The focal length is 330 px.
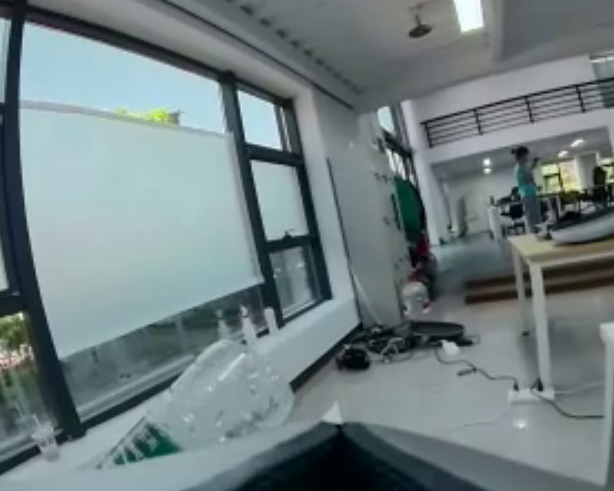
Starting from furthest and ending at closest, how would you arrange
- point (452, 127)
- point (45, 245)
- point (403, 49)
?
1. point (452, 127)
2. point (403, 49)
3. point (45, 245)

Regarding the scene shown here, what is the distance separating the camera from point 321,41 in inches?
114.76

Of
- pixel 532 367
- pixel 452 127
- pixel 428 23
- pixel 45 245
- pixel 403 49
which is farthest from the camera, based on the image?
pixel 452 127

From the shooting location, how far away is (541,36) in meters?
2.969

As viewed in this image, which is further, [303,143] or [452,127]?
[452,127]

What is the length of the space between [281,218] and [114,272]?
161.9 cm

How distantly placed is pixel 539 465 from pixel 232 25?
3.082 meters

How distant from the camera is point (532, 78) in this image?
4056mm

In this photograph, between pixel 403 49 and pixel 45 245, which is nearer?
pixel 45 245

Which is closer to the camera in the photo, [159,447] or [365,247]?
[159,447]

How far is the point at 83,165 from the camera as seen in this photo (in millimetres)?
1650

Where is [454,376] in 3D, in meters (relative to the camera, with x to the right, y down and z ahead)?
(0.900, 0.809, 1.853)

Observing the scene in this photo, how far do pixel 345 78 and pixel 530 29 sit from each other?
2176 millimetres

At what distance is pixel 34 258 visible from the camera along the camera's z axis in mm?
1365

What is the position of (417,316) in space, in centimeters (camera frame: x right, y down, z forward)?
(99.9, 65.0, 291.1)

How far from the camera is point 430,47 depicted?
127.69 inches

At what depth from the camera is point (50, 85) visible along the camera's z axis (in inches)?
59.35

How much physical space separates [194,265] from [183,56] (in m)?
1.544

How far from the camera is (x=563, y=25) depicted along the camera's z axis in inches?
105.70

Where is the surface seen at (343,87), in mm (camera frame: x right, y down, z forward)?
(419, -1932, 3887)

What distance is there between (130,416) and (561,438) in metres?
1.941

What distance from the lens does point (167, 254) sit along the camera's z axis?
6.711 feet

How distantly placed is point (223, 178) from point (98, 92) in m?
1.070
